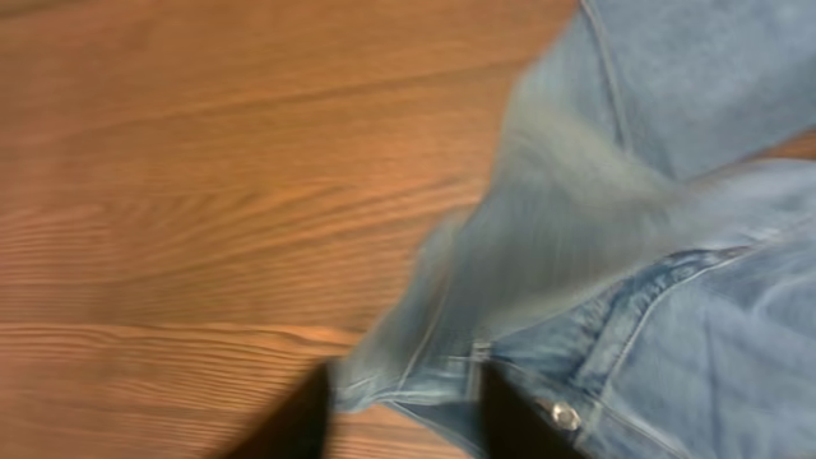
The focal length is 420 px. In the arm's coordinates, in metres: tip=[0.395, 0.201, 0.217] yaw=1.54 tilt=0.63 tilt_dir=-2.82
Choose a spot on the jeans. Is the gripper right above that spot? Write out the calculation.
Jeans: pixel (619, 279)
Where the gripper would land: (477, 322)
Gap right in the image ≈ 0.099 m
Gap up in the image ≈ 0.031 m
Image right, in the arm's axes = (cos(yaw), sin(yaw)) = (cos(1.54), sin(1.54)) = (0.031, 1.000)
Image up, in the arm's axes = (-sin(yaw), cos(yaw)) = (-1.000, 0.031)
Move = gap right · image right + gap up · image up = 0.099 · (0.031, 1.000) + 0.031 · (-1.000, 0.031) = (-0.028, 0.100) m
Target = tip + move = (0.395, 0.201) + (-0.028, 0.100) = (0.367, 0.301) m
Distance to move = √((-0.028)² + 0.100²) = 0.104 m
Lined up (within 0.02 m)? 0.104 ≥ 0.02, so no
